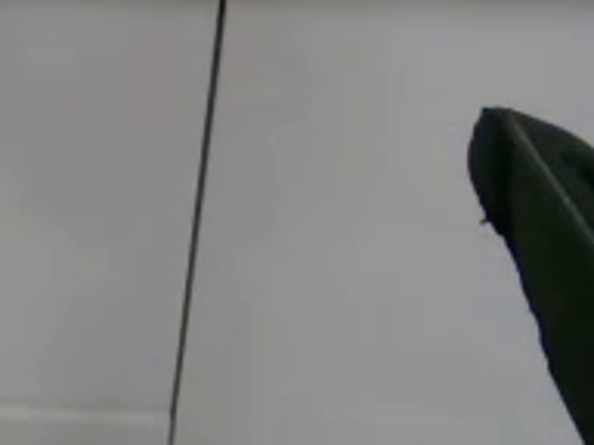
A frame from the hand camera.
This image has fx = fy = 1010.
Depth reading at the spot at pixel (x=443, y=7)?
The spot at pixel (x=443, y=7) has a depth from the camera of 0.343 m.
Tell me the distance from the viewpoint to the spot at pixel (x=564, y=72).
The spot at pixel (x=564, y=72) has a depth from the camera of 0.373 m.
Can you tell me which is farther away, the spot at pixel (x=131, y=78) or the spot at pixel (x=184, y=298)?
Comparing how far the spot at pixel (x=131, y=78) and the spot at pixel (x=184, y=298) are from the camera, the farther is the spot at pixel (x=184, y=298).
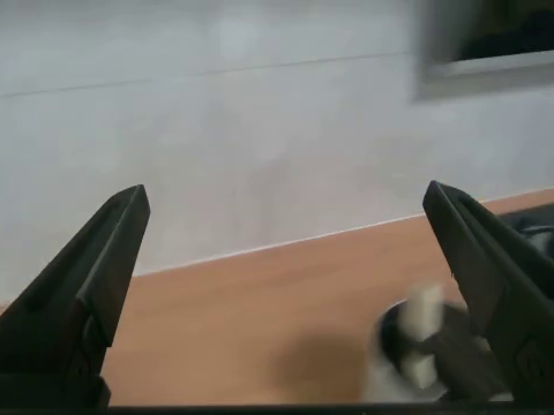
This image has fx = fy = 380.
Depth reading at the spot at pixel (x=417, y=346)?
The spot at pixel (x=417, y=346) has a depth from the camera of 0.373 m.
Tell me the distance from the viewpoint to the spot at pixel (x=230, y=136).
The spot at pixel (x=230, y=136) has a depth from the camera of 0.734 m.
Can you tell me which is farther away, the spot at pixel (x=106, y=93) or the spot at pixel (x=525, y=198)?
Comparing how far the spot at pixel (x=106, y=93) and the spot at pixel (x=525, y=198) are from the camera, the farther is the spot at pixel (x=525, y=198).
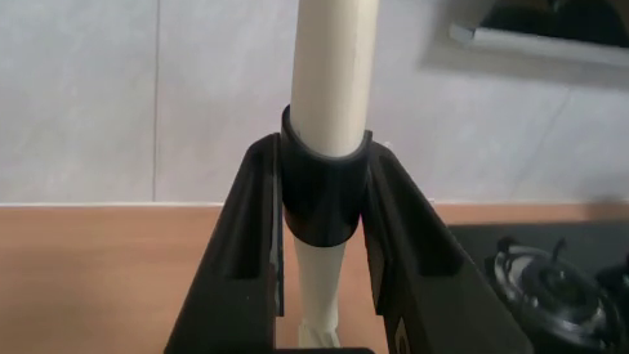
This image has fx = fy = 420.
Depth reading at the spot at pixel (x=147, y=80)?
The spot at pixel (x=147, y=80) has a depth from the camera of 0.601 m.
Tell me the distance from the viewpoint to the spot at pixel (x=589, y=288).
The spot at pixel (x=589, y=288) has a depth from the camera of 0.745 m.
Can you tell me which is farther away, the spot at pixel (x=63, y=278) or the spot at pixel (x=449, y=211)?
Comparing how far the spot at pixel (x=63, y=278) and the spot at pixel (x=449, y=211) are from the camera, the farther is the spot at pixel (x=449, y=211).
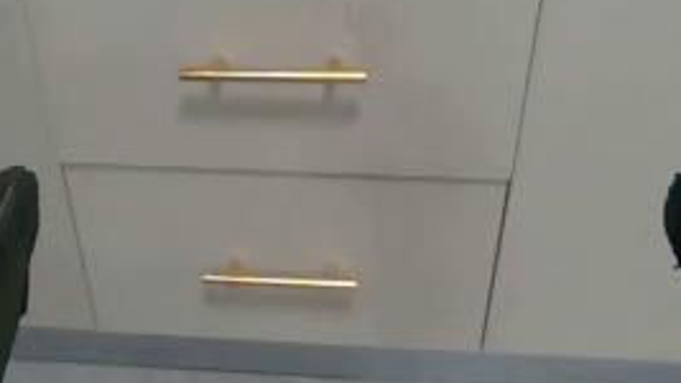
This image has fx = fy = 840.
Depth reading at the spot at pixel (x=284, y=343)?
The spot at pixel (x=284, y=343) has a depth from the camera of 0.939 m.
Tell me the distance from the viewpoint to the spot at pixel (x=54, y=261).
The spot at pixel (x=54, y=261) has a depth from the camera of 0.880 m.
Can you tell me which is farther away, the spot at pixel (x=475, y=274) or the spot at pixel (x=447, y=21)?
Comparing how far the spot at pixel (x=475, y=274) and the spot at pixel (x=447, y=21) are from the camera, the farther is the spot at pixel (x=475, y=274).
